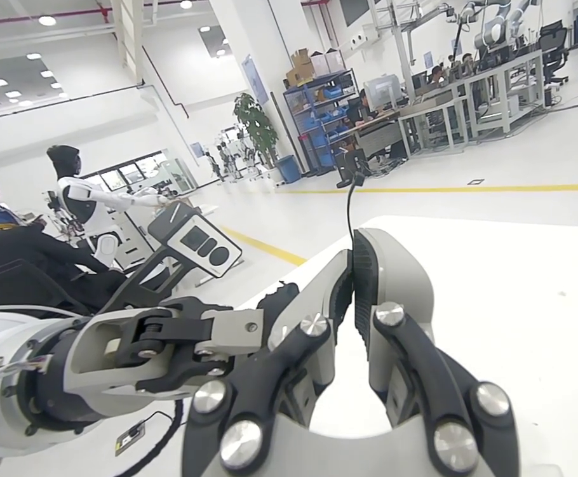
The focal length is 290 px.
the spot at (281, 158) camera distance:
5.56 m
distant one of the spot at (419, 65), the spot at (479, 88):
the spot at (419, 65)
depth difference (the spot at (370, 65) farther than the spot at (465, 68)):
2.08 m
the spot at (282, 35) camera range:
4.53 m
depth at the spot at (226, 206):
5.84 m
